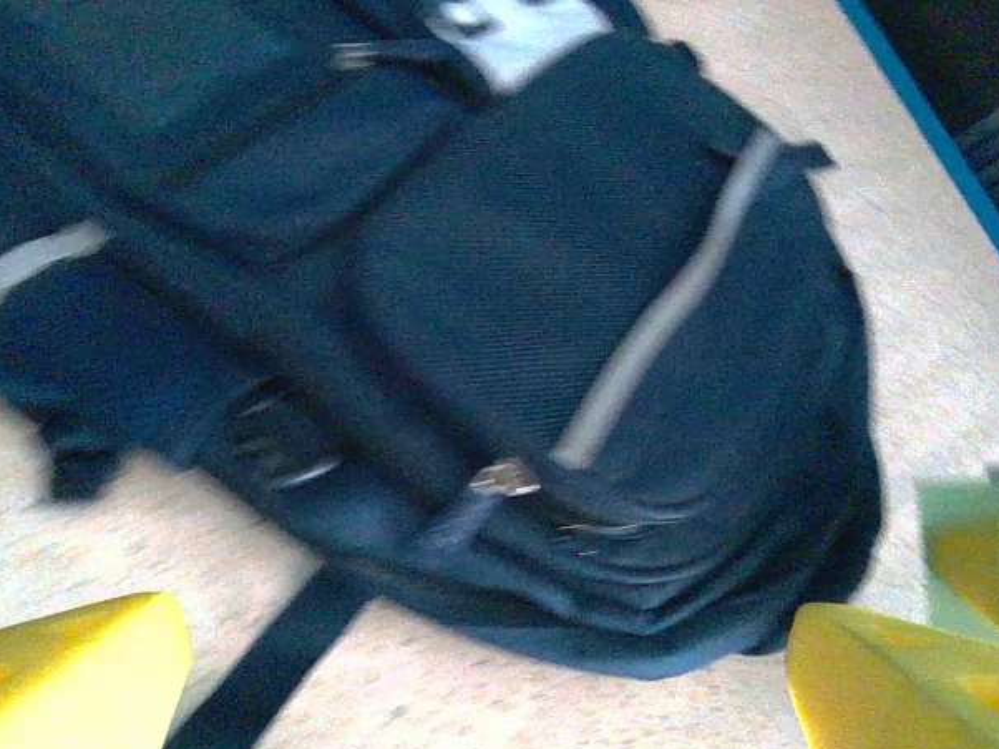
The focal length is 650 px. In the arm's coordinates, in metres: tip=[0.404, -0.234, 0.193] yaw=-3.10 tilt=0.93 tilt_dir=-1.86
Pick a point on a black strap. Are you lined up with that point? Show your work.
Black strap: at (263, 681)
Going straight down, the gripper lands at: (306, 650)
Offset right in the image ≈ -0.014 m
Offset up in the image ≈ -0.010 m
Image right, in the arm's axes = (cos(yaw), sin(yaw)) = (cos(-3.10), sin(-3.10)) = (-0.999, -0.042)
Image up, in the arm's axes = (-sin(yaw), cos(yaw)) = (0.042, -0.999)
Move = offset right * image right + offset up * image up = -0.014 * (-0.999, -0.042) + (-0.010) * (0.042, -0.999) = (0.014, 0.011) m
Goal = tip + move = (0.404, -0.234) + (0.014, 0.011) = (0.418, -0.223) m
Length of the move = sqrt(0.014^2 + 0.011^2) = 0.018 m
Lined up (within 0.02 m)? 0.018 < 0.02, so yes
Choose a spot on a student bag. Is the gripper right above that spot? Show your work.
Student bag: at (526, 299)
Going straight down, the gripper lands at: (306, 650)
Offset right in the image ≈ 0.052 m
Offset up in the image ≈ 0.115 m
Image right, in the arm's axes = (cos(yaw), sin(yaw)) = (cos(-3.10), sin(-3.10)) = (-0.999, -0.042)
Image up, in the arm's axes = (-sin(yaw), cos(yaw)) = (0.042, -0.999)
Move = offset right * image right + offset up * image up = 0.052 * (-0.999, -0.042) + 0.115 * (0.042, -0.999) = (-0.047, -0.117) m
Goal = tip + move = (0.404, -0.234) + (-0.047, -0.117) = (0.357, -0.351) m
Length of the move = sqrt((-0.047)^2 + (-0.117)^2) = 0.126 m
Lined up (within 0.02 m)? 0.126 >= 0.02, so no
